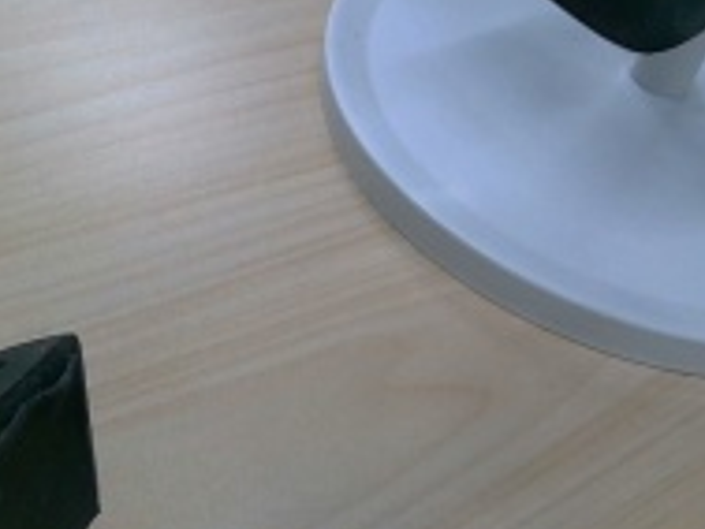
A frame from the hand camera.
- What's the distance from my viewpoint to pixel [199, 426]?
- 16.9 centimetres
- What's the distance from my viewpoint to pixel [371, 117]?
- 22.6 centimetres
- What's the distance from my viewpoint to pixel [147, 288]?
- 19.2 centimetres
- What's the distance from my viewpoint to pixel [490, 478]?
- 16.8 centimetres
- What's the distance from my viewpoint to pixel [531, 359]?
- 19.0 centimetres
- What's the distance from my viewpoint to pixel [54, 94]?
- 23.5 centimetres
